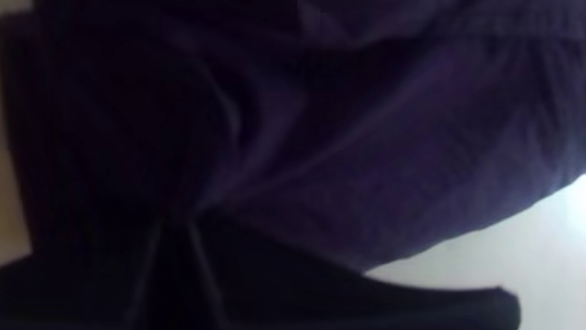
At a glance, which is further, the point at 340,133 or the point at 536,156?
the point at 536,156

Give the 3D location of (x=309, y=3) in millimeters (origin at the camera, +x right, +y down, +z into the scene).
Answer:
(8, -60, 179)

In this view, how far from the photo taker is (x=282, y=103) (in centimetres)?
17.6

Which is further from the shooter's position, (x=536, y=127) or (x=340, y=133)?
(x=536, y=127)

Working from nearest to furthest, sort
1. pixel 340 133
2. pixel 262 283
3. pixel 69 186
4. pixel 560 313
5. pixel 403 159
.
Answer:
pixel 262 283 → pixel 69 186 → pixel 340 133 → pixel 403 159 → pixel 560 313

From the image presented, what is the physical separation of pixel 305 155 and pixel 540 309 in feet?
0.85

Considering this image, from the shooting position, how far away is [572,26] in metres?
0.25

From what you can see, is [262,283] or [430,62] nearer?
[262,283]

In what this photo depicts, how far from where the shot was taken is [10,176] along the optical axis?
0.486 ft

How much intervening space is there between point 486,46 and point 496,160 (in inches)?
2.27

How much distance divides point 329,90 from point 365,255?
75mm

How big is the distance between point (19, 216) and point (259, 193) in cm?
8.6

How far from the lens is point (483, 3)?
0.735 ft

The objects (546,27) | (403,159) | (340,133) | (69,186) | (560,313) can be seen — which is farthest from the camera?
(560,313)

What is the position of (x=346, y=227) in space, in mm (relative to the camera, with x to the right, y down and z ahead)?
(23, 26, 205)

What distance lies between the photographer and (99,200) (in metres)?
0.14

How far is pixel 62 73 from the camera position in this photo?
5.49 inches

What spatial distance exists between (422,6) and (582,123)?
5.82 inches

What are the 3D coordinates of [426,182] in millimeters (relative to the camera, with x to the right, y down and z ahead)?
(62, 9, 224)

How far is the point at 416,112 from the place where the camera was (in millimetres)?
212

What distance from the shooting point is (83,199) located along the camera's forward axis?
14.4cm

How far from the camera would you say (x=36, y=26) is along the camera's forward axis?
14.2cm

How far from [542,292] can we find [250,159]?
0.887 ft
